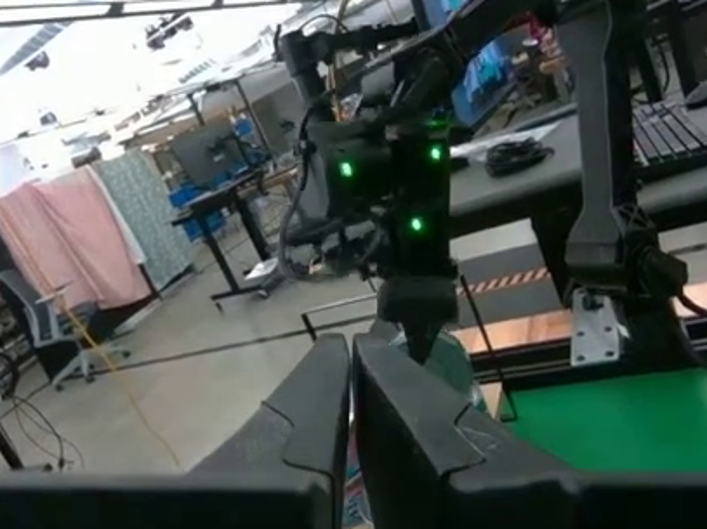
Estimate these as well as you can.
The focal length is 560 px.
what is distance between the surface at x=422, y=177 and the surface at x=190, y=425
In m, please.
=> approx. 2.85 m
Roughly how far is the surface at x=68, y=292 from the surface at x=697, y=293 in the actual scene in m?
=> approx. 5.30 m
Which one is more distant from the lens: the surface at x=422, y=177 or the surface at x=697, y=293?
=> the surface at x=697, y=293
